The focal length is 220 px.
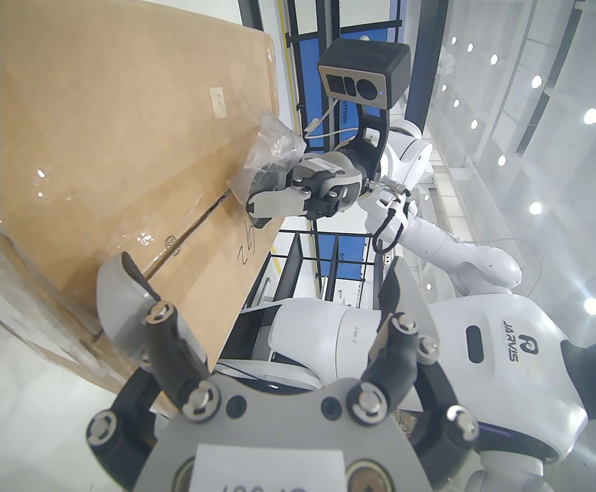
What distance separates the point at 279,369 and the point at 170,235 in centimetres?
56.1

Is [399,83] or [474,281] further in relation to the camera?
[474,281]

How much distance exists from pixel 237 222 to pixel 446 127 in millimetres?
6065

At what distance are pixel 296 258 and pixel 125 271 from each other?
175.8cm

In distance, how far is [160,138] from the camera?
11.8 cm

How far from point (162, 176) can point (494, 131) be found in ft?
18.449

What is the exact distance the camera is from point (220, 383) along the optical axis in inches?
2.42

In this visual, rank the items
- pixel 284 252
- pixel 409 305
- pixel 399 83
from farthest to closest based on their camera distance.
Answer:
pixel 284 252 → pixel 399 83 → pixel 409 305

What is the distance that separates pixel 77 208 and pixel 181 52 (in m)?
0.111

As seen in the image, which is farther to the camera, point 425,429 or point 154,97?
point 154,97

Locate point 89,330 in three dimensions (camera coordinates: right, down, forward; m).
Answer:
(-0.084, 0.035, 0.091)

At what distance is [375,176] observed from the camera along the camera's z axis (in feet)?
0.826

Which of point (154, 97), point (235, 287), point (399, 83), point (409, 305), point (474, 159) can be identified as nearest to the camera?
point (409, 305)

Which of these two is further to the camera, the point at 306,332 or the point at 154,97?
the point at 306,332

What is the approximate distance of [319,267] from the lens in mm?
4134

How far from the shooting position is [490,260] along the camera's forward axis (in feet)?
1.597

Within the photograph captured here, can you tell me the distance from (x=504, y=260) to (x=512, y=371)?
10.45 inches

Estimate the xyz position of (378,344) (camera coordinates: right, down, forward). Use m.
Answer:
(0.034, 0.034, 0.079)

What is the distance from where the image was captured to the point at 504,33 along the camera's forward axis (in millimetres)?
2930

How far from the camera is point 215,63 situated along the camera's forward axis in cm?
15.5

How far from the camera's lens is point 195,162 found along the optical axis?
5.80 inches

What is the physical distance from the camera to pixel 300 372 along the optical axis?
21.85 inches

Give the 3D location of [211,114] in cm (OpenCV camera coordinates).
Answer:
(-5.3, -9.8, 15.9)
